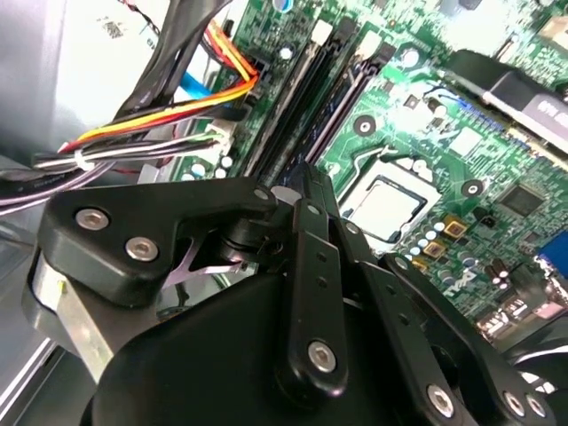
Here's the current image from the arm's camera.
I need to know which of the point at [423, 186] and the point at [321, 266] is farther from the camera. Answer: The point at [423, 186]
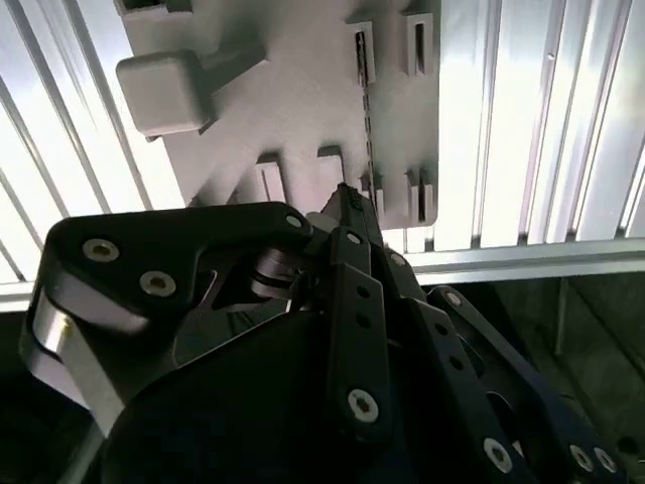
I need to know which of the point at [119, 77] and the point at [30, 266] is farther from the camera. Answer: The point at [30, 266]
